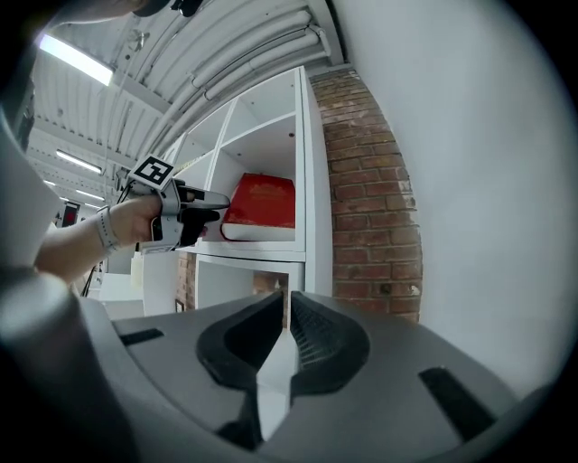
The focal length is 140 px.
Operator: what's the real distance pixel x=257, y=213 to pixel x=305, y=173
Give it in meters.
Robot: 0.127 m.
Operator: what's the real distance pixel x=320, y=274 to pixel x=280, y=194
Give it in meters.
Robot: 0.233 m.
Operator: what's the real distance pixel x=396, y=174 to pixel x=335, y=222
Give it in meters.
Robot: 0.299 m.
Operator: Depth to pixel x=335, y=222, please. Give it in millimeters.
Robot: 479 mm.
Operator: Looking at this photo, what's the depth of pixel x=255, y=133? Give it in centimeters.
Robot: 31.8 cm.
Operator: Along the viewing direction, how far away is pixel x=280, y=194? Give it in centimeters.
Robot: 36.3 cm.
